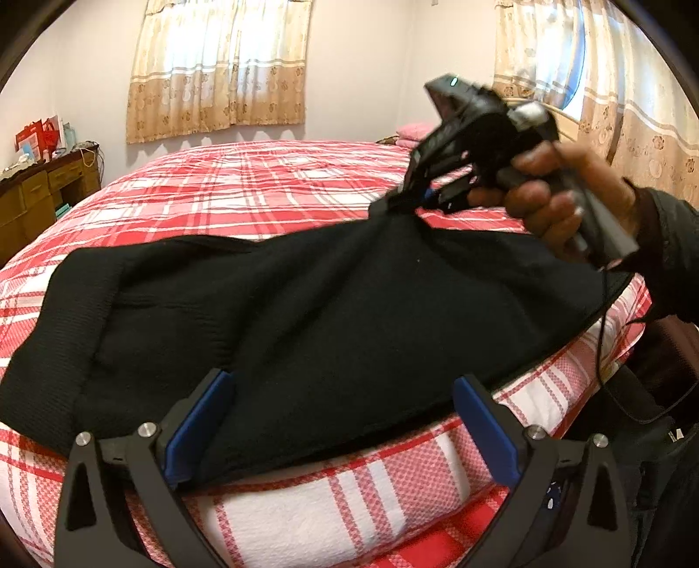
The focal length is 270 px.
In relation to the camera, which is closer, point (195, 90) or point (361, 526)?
point (361, 526)

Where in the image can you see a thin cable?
[599, 349]

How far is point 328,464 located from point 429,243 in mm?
186

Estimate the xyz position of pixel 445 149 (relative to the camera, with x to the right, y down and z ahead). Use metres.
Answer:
(0.078, -0.111, 0.165)

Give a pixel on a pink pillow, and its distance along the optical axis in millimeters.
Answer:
(413, 130), 1435 millimeters

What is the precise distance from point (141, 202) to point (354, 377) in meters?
0.363

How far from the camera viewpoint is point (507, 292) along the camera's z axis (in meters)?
0.192

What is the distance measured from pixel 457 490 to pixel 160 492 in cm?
12.2

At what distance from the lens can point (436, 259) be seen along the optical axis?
0.203 m

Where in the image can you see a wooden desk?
[44, 192]

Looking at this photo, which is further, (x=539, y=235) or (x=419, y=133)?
(x=419, y=133)

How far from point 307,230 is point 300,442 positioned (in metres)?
0.148

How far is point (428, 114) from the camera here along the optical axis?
186.7 cm

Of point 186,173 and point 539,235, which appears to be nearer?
point 539,235

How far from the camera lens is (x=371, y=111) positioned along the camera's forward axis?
6.851ft

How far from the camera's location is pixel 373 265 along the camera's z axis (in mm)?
180

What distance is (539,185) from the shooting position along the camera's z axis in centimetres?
13.6

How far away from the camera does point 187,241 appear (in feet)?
0.502

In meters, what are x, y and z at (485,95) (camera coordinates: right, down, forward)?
(0.107, -0.151, 0.133)

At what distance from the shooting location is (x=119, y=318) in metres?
0.099
